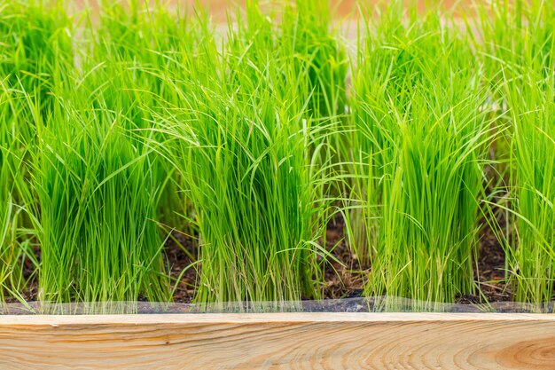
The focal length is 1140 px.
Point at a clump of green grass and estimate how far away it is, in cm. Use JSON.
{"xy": [419, 157], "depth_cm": 144.0}
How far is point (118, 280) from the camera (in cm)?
148.8
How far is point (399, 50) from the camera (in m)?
1.690
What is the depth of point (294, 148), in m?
1.452
